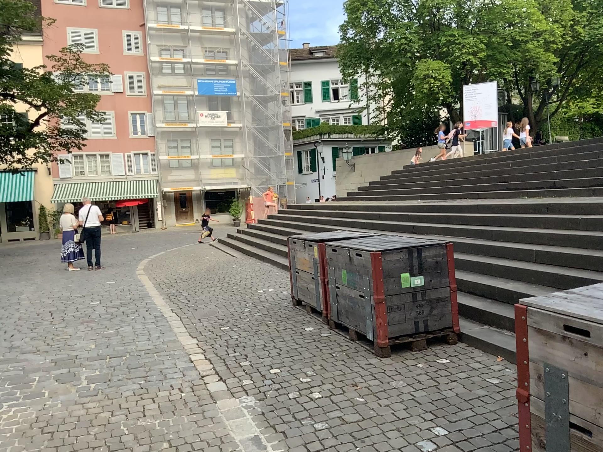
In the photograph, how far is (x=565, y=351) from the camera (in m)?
1.98

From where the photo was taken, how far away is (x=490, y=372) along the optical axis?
381cm

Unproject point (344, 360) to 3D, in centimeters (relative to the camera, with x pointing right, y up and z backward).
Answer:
(41, -116, -436)

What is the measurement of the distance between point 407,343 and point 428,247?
35.1 inches

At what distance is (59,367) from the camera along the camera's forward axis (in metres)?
4.56

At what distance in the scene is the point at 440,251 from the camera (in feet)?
14.8

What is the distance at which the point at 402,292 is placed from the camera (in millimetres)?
4422

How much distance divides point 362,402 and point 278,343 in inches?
64.0

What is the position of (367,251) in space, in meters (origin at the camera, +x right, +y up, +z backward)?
(0.63, -0.23, -4.47)

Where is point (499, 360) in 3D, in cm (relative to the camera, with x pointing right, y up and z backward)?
(163, -108, -403)

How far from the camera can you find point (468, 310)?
4.97m

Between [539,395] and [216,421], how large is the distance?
2038 mm

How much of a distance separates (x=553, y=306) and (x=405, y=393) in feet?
5.63

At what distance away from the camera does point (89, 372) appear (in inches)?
174

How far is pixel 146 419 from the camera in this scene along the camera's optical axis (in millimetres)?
3406

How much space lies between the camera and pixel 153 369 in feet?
14.5
